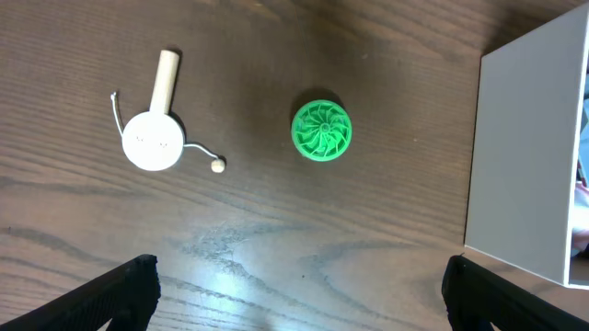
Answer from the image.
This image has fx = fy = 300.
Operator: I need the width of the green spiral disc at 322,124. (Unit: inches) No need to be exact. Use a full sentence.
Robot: The green spiral disc at 322,124 is roughly 2 inches across.
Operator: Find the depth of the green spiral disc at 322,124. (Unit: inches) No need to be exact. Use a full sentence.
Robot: From where the picture was taken, the green spiral disc at 322,124 is about 10 inches away.
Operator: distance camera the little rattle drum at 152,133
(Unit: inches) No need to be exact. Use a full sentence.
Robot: The little rattle drum at 152,133 has a depth from the camera of 10 inches.
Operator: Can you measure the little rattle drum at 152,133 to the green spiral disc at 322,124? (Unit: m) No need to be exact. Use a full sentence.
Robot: Measured in 3D, the distance from the little rattle drum at 152,133 to the green spiral disc at 322,124 is 0.14 metres.
